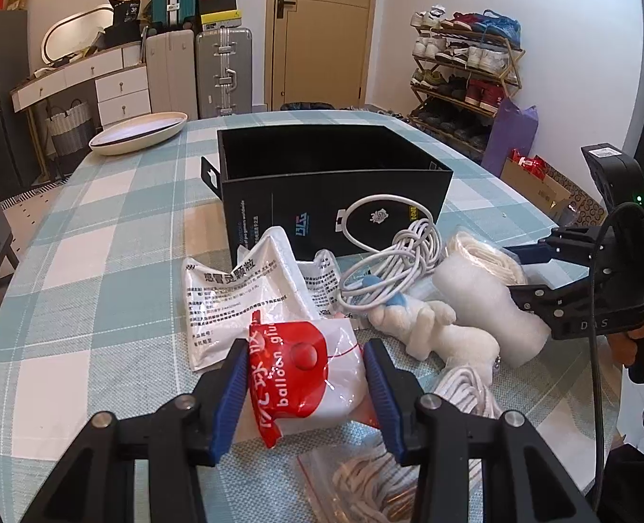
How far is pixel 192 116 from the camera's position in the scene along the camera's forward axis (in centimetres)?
155.8

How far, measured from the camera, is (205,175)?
20.0cm

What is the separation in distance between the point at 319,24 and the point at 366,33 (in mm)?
446

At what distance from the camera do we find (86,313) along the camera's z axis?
6.30 inches

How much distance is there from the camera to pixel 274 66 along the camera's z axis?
194.1 cm

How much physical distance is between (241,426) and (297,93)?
100.85 inches

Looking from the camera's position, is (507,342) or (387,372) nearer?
(387,372)

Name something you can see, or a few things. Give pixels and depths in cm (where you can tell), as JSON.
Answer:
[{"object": "white oval plate", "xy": [139, 132]}, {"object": "red-and-white balloon glue packet", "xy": [306, 382], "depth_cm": 10.4}, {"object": "tangled white cable", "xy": [386, 263]}, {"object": "open black box", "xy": [330, 182], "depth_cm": 18.3}, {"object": "small white plush toy", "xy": [425, 325], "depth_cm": 15.3}]

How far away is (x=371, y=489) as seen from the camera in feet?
0.292

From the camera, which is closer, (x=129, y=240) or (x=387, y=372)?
(x=387, y=372)

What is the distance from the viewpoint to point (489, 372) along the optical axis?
142 millimetres

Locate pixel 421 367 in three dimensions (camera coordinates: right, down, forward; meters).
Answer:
(0.061, 0.064, 0.162)

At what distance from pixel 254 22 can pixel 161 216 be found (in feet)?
7.406

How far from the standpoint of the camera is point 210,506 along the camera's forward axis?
3.61 inches

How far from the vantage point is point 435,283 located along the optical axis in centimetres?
19.0

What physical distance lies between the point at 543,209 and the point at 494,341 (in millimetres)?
1188

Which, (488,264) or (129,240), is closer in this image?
(488,264)

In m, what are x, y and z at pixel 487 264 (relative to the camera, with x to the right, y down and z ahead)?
(0.126, 0.001, 0.196)
